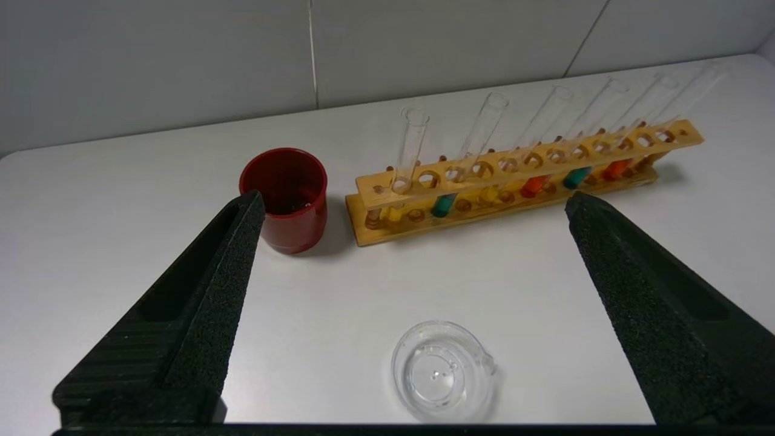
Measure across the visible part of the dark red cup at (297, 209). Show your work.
Physical size ≈ 11.0 cm
Edges: (267, 151), (315, 244)
Size in the image = √((315 − 267)² + (244 − 151)²) = 105 px
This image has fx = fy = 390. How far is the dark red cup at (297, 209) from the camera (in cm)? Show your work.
Depth = focal length × physical size ÷ size in the image = 390 × 11.0 ÷ 105 = 40.9 cm
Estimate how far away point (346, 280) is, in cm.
42.0
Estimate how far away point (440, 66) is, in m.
0.542
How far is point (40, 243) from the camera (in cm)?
41.5
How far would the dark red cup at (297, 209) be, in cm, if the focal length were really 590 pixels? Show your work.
Depth = focal length × physical size ÷ size in the image = 590 × 11.0 ÷ 105 = 61.8 cm
